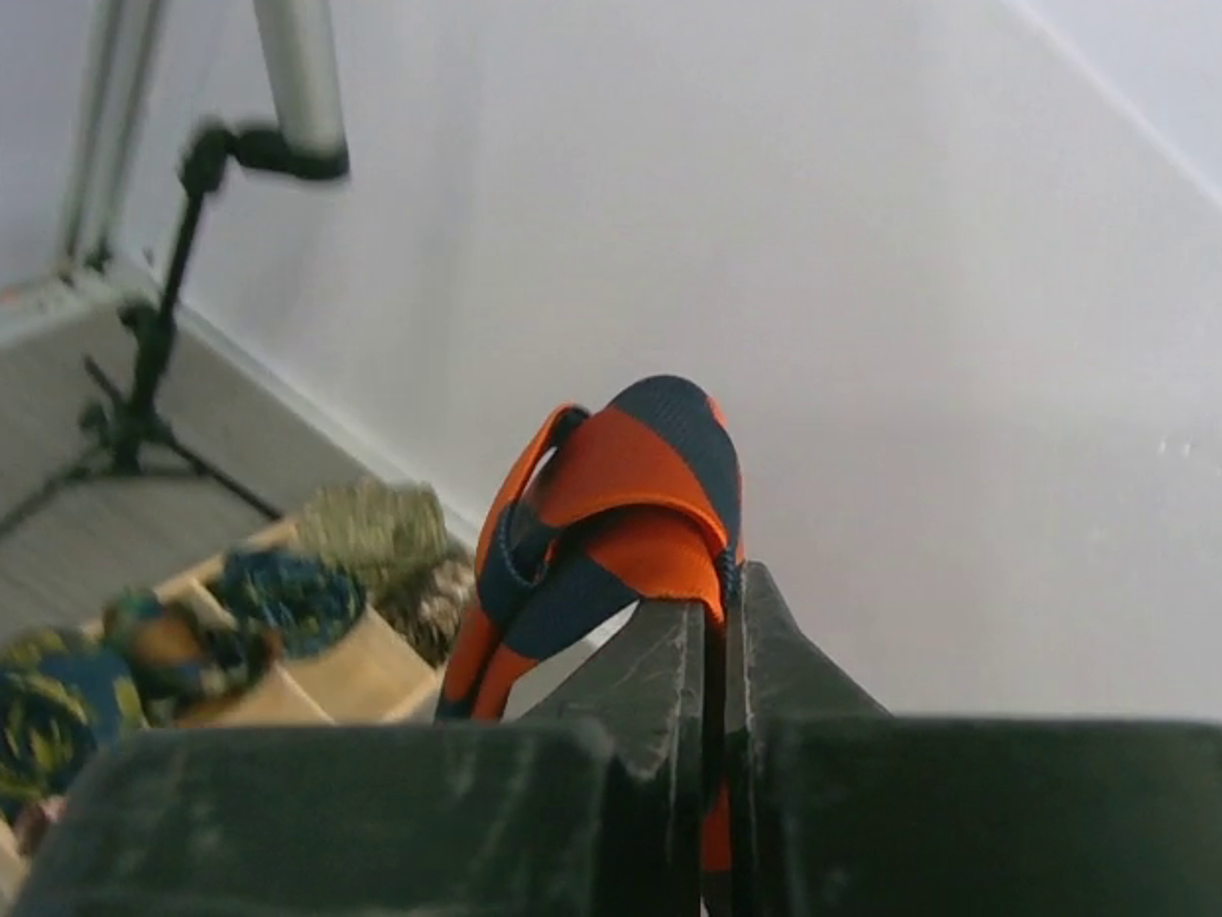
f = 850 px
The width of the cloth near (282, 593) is 5.2 cm.
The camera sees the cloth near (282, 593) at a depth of 54.6 cm.
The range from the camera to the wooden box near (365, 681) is 58.2 cm.
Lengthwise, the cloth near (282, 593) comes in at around 8.7 cm.
